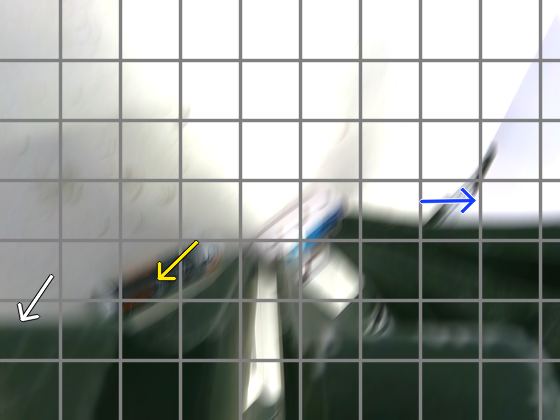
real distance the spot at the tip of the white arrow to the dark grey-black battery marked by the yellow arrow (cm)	3.4
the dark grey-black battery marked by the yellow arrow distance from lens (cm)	11.0
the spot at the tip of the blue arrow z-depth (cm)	71.5
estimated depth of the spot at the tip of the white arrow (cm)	8.7
